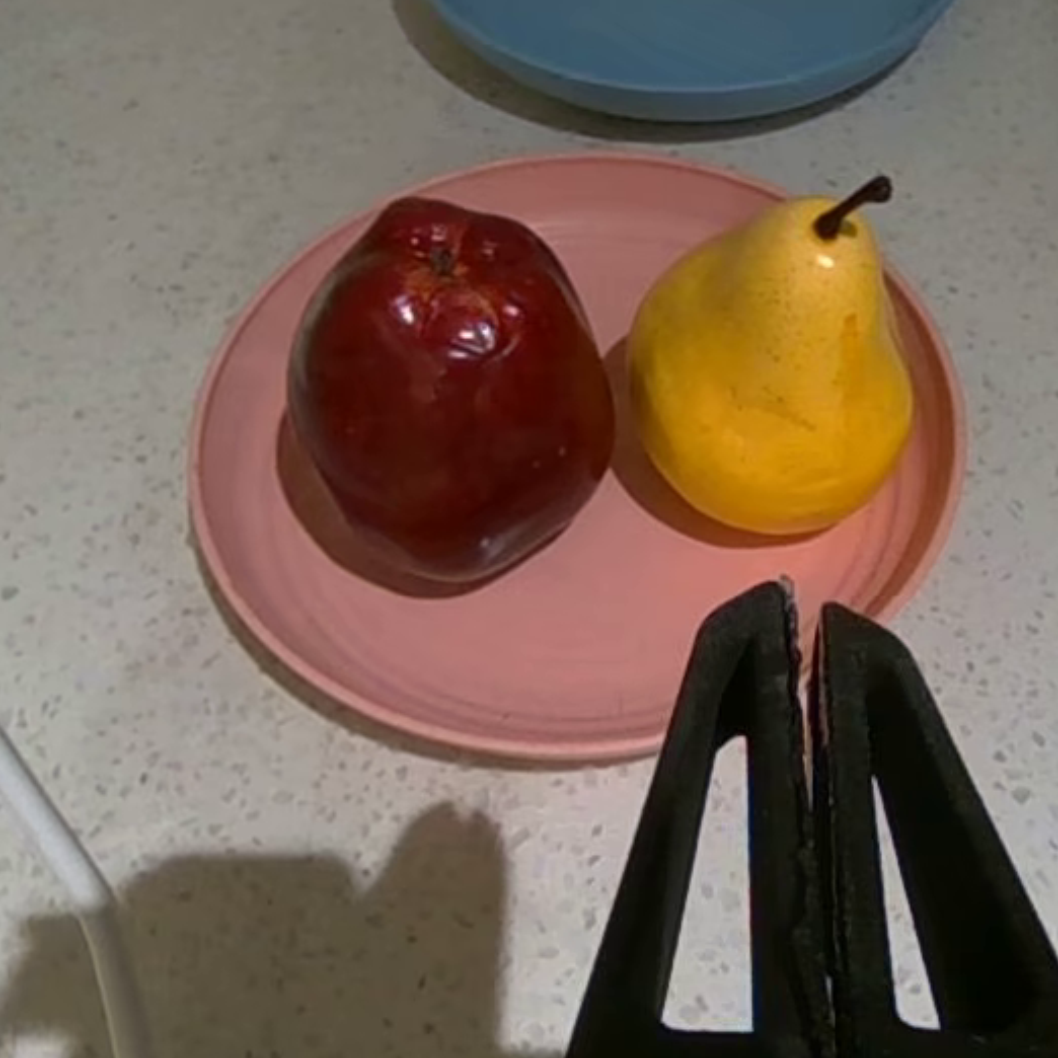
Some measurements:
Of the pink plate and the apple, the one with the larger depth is the pink plate.
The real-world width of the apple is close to 71 mm.
